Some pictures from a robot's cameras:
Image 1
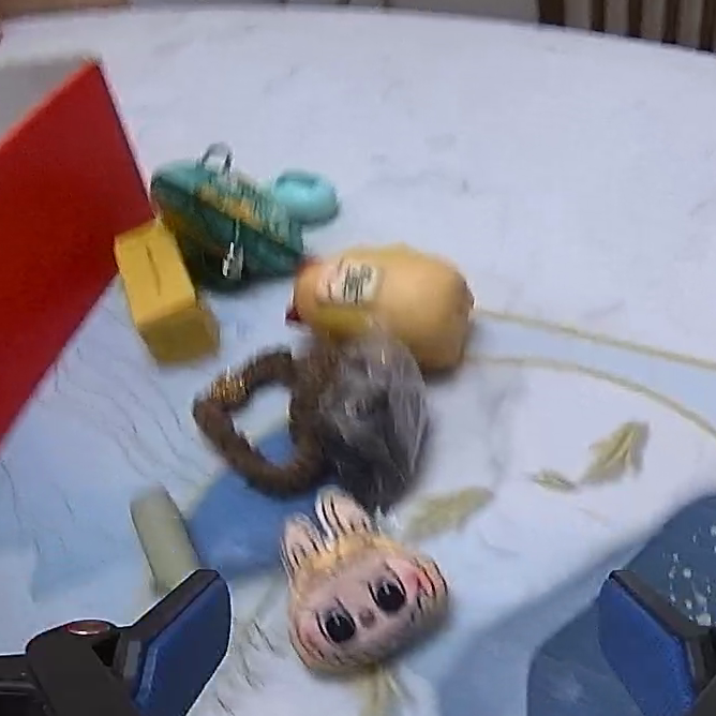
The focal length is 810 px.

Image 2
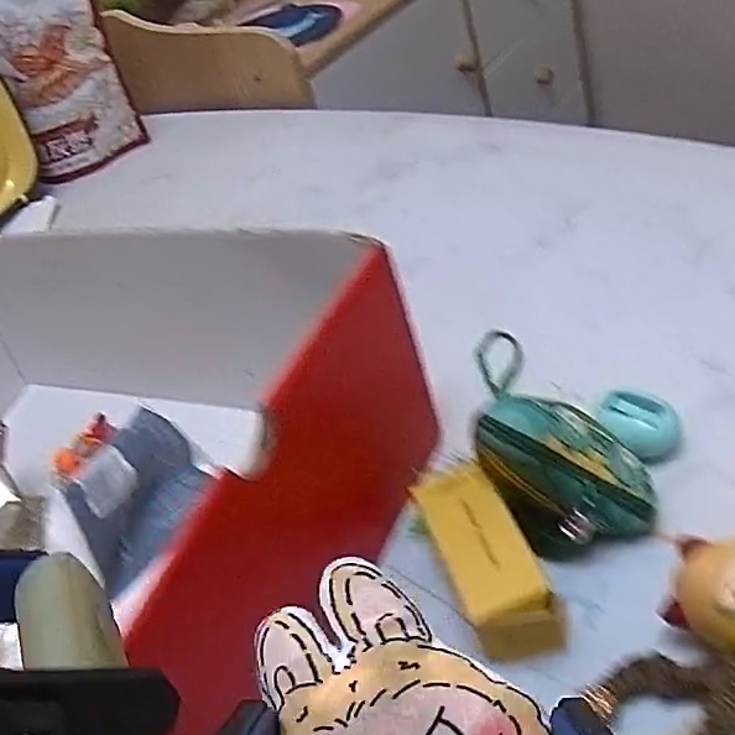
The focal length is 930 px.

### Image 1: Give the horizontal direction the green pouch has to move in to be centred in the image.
Right.

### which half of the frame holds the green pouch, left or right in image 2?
Right.

